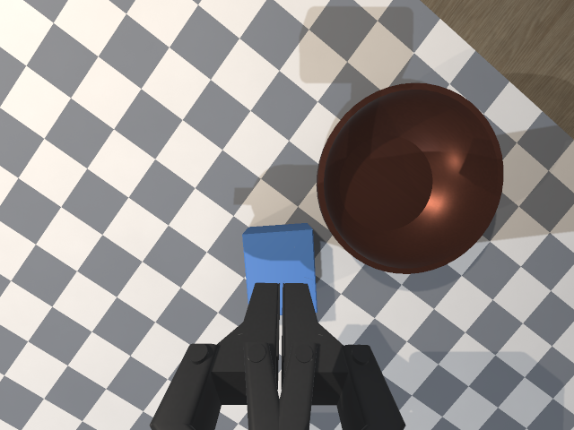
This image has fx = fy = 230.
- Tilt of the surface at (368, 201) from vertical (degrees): 90 deg
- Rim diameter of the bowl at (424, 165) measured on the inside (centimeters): 10.4 centimeters
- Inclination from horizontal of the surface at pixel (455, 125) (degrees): 70 deg
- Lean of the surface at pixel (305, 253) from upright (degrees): 90 deg
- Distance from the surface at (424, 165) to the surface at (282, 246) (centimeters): 11.9 centimeters
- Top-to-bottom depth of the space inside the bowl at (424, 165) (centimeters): 3.2 centimeters
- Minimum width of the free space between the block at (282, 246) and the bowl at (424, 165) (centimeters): 0.9 centimeters
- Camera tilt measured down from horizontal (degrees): 84 deg
